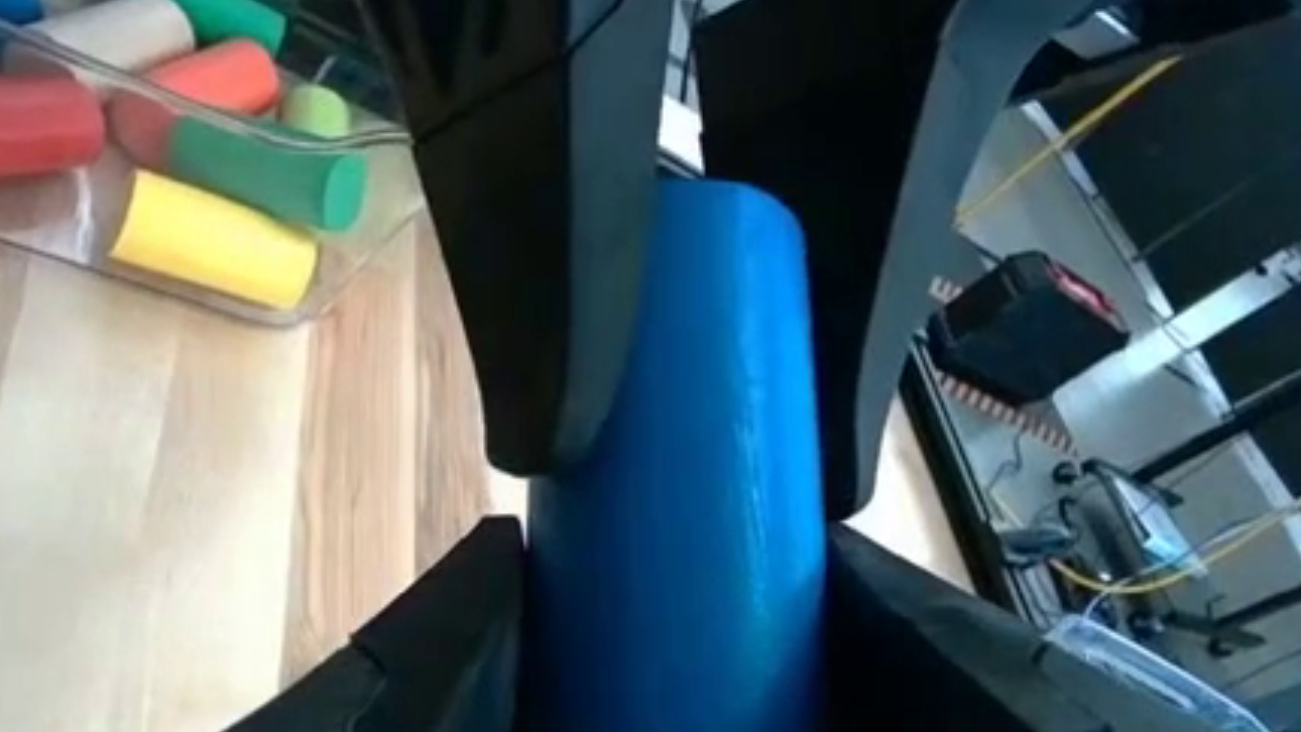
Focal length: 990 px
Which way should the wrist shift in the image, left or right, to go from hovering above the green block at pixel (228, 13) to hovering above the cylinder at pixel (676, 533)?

Right

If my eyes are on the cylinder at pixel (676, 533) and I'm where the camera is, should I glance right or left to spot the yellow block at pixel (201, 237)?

Left

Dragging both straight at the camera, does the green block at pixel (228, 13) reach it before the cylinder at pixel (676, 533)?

No

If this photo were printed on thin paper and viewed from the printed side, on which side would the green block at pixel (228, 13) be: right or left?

Left

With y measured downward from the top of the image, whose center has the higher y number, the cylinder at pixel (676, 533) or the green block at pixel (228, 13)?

The cylinder

